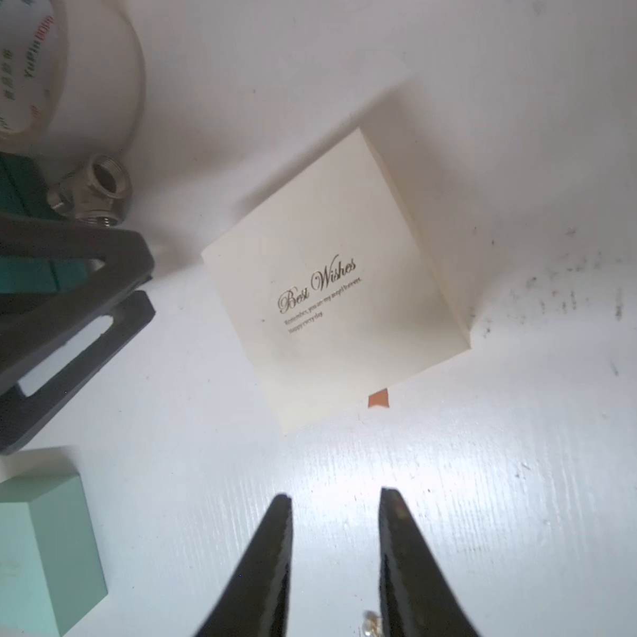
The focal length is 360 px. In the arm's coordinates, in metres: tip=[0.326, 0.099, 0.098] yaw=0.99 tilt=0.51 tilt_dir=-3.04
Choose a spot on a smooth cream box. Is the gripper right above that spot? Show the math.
Smooth cream box: at (344, 319)
Going straight down, the gripper lands at: (382, 411)
Gap right in the picture ≈ -0.010 m
Gap up in the picture ≈ 0.045 m
Picture right, in the arm's axes = (cos(yaw), sin(yaw)) = (cos(0.99), sin(0.99)) = (0.549, 0.836)
Picture up, in the arm's axes = (-sin(yaw), cos(yaw)) = (-0.836, 0.549)
Move = gap right × picture right + gap up × picture up = -0.010 × (0.549, 0.836) + 0.045 × (-0.836, 0.549) = (-0.043, 0.016) m
Goal = tip + move = (0.326, 0.099) + (-0.043, 0.016) = (0.283, 0.115) m
Length of the move = √((-0.043)² + 0.016²) = 0.046 m
Lined up (within 0.02 m)? 0.046 ≥ 0.02, so no
